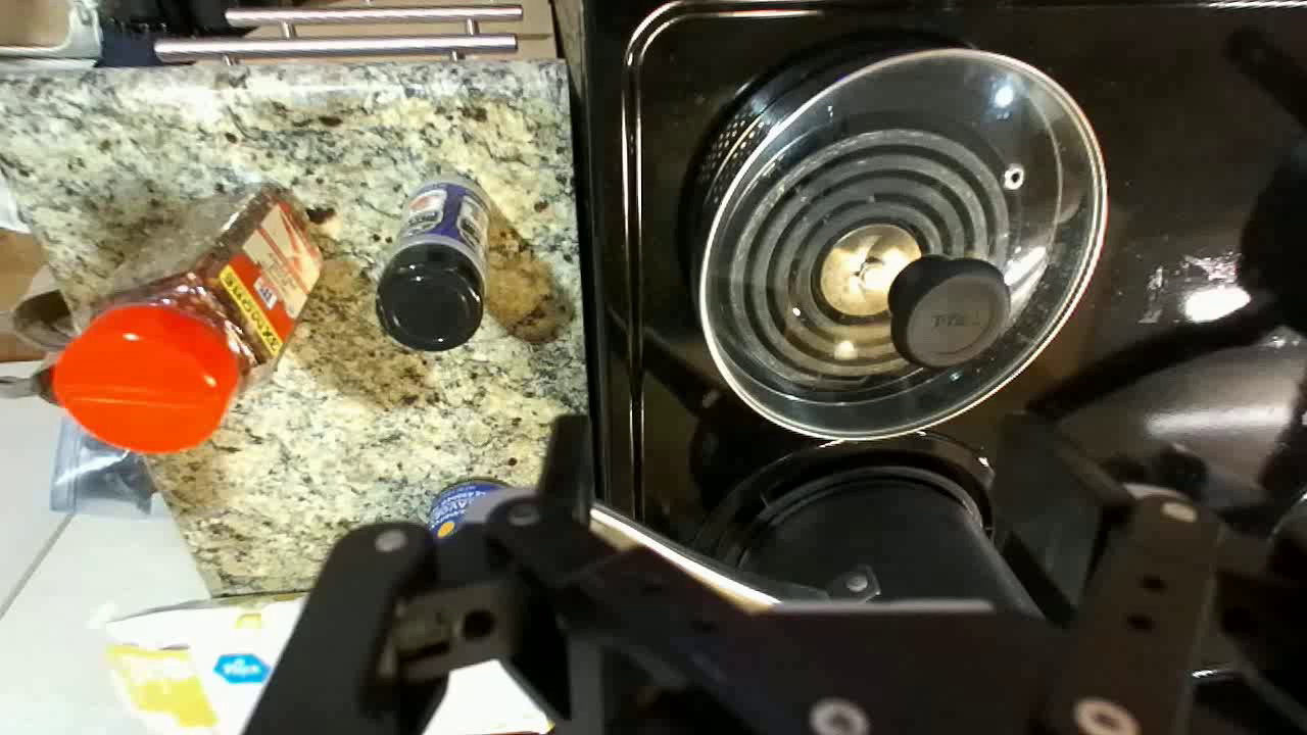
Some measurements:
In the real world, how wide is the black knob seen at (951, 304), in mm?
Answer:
roughly 50 mm
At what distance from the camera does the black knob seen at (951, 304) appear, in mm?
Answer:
roughly 316 mm
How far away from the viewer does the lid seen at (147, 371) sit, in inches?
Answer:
roughly 10.8 in
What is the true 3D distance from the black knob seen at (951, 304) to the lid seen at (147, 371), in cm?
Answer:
roughly 31.4 cm
